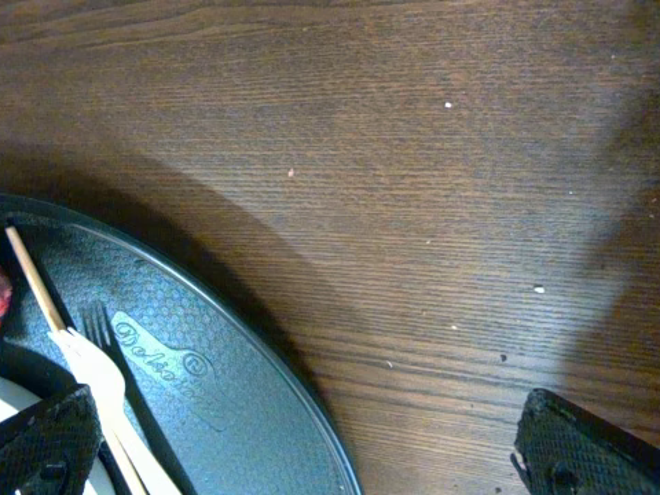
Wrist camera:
**Question:** Camera distance of point <294, 91>, in meters?
**Answer:** 0.173m from the camera.

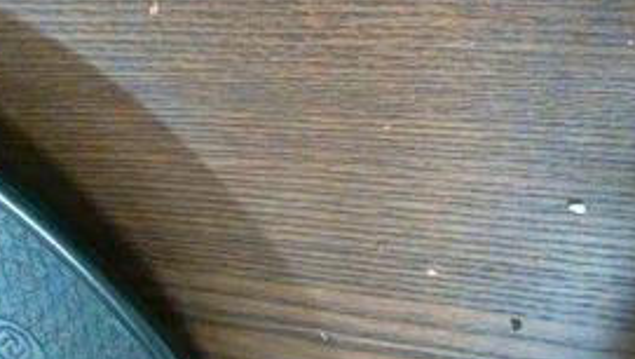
**Question:** Camera distance of point <333, 139>, in meters?
**Answer:** 0.188m from the camera.

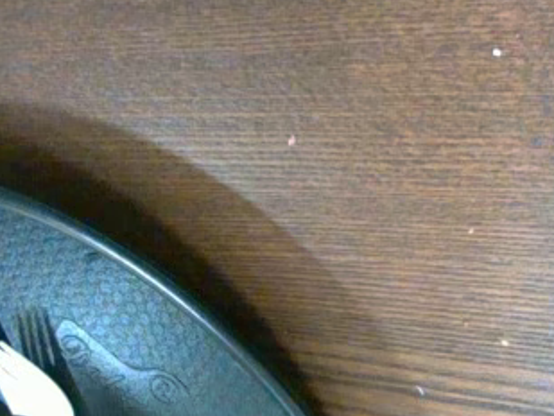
**Question:** Camera distance of point <337, 242>, in meters?
**Answer:** 0.192m from the camera.

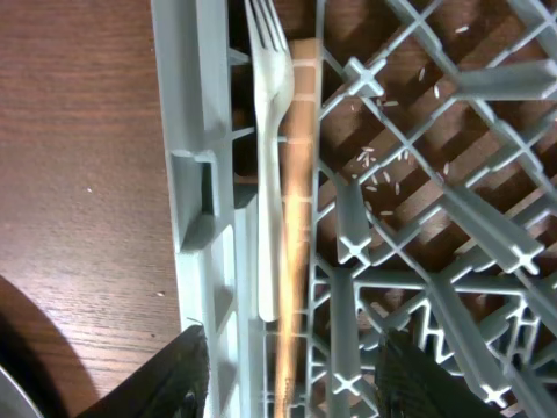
**Question:** Camera distance of point <243, 206>, in meters?
**Answer:** 0.166m from the camera.

